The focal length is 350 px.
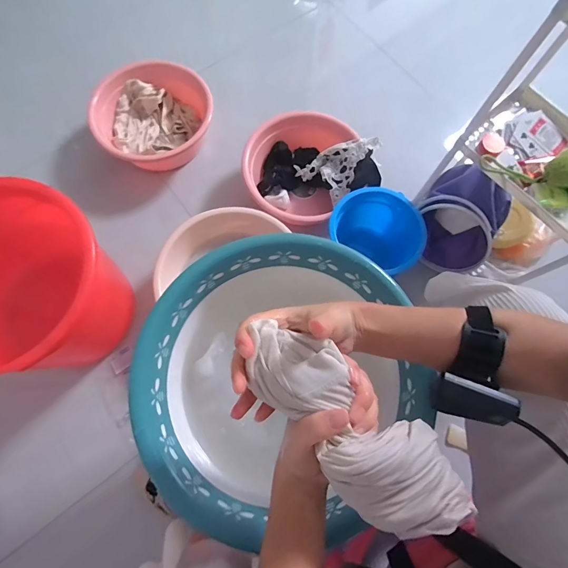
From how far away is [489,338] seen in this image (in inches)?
12.48

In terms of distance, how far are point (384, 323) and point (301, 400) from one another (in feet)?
0.41

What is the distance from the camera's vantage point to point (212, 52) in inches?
64.60

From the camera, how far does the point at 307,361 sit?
10.87 inches

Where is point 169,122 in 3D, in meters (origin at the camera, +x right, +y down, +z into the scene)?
(-0.312, -0.439, 0.949)

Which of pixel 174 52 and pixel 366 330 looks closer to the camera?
pixel 366 330

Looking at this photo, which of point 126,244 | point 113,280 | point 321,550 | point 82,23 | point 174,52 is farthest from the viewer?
point 174,52

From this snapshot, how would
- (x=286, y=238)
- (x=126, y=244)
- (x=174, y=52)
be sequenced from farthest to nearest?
(x=174, y=52) > (x=126, y=244) > (x=286, y=238)

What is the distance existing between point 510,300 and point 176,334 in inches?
16.46

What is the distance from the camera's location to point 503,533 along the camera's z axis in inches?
16.41

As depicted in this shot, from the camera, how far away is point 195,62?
166.3cm

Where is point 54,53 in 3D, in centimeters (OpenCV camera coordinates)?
(-89.8, -90.2, 136.5)

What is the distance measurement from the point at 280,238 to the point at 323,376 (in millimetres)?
242

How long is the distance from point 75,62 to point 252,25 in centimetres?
75.6

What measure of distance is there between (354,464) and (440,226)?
0.72m

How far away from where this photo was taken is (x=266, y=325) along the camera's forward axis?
29.9 centimetres

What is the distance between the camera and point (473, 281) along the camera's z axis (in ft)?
1.48

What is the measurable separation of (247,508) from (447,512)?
0.25 metres

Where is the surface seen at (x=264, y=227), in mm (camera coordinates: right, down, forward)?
(-43, -126, 775)

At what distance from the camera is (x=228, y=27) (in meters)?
1.55

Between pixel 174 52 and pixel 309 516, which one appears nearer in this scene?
pixel 309 516

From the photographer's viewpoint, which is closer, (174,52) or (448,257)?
(448,257)

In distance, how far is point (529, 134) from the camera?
0.66 m
